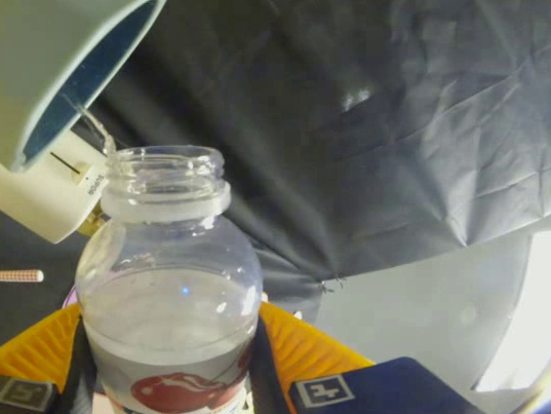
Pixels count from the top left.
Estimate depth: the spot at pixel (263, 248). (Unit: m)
1.432 meters.
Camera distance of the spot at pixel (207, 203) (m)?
0.096 meters.
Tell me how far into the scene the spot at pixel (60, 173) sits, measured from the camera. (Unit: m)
0.386 meters.
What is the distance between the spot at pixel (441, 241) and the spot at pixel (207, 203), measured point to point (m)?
1.392 meters.
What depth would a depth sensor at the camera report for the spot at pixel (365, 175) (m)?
1.040 meters.
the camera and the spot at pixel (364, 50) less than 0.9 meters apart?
Yep.
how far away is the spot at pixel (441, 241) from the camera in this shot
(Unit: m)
1.273 meters.
